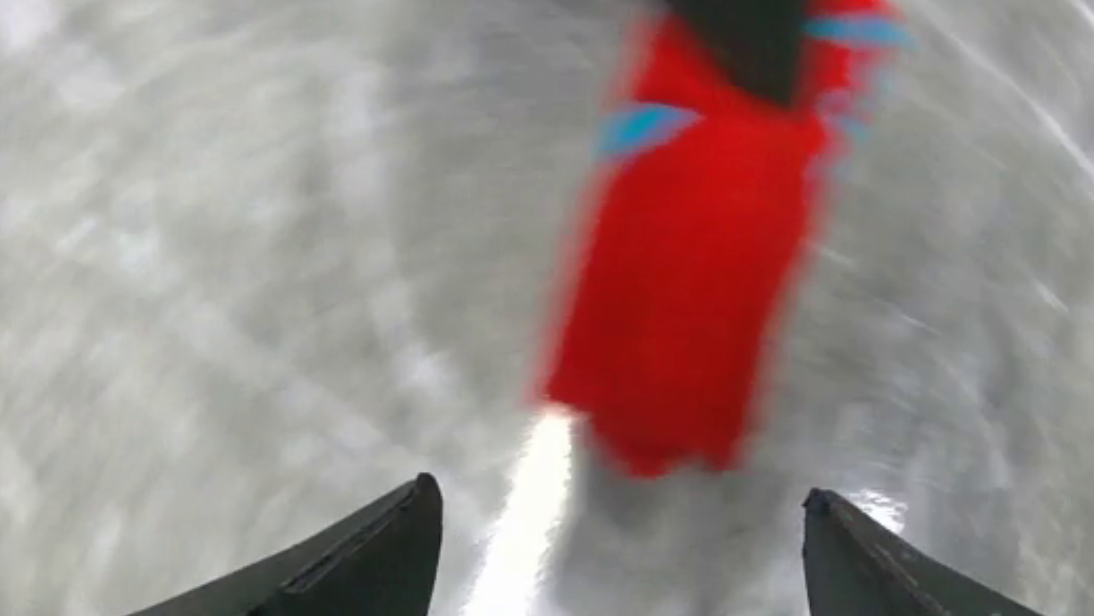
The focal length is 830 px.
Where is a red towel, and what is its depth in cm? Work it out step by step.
Location: (713, 176)
Endpoints: (602, 175), (802, 250)
Size in the image = sqrt((802 - 602)**2 + (250 - 175)**2) = 214 px
True size ~ 5.2 cm
Distance = focal length * true size / size in the image = 830 * 5.2 / 214 = 20.2 cm
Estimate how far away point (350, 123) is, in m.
0.25
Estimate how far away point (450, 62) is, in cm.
24.5
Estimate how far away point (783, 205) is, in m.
0.20
